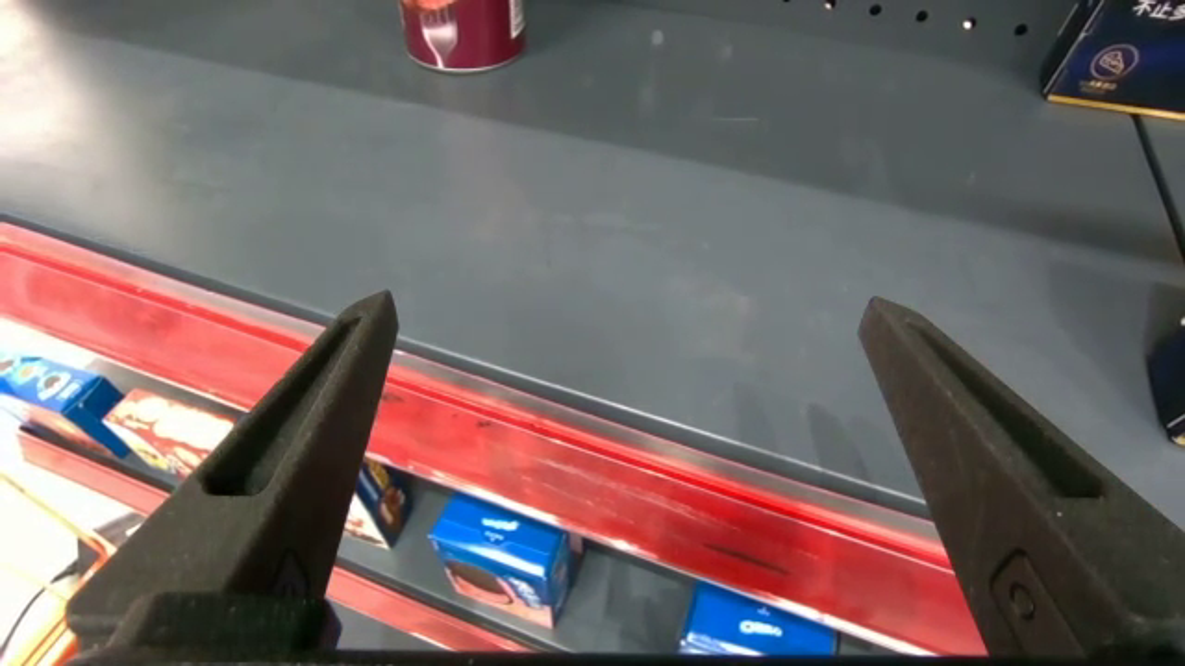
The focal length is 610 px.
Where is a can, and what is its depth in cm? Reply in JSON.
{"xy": [463, 34], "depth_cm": 29.5}
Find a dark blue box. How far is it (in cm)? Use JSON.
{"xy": [1117, 58], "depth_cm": 28.5}
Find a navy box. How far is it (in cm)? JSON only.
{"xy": [734, 626], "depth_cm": 38.6}
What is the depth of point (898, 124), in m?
0.28
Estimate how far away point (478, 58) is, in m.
0.30
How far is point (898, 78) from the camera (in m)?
0.30
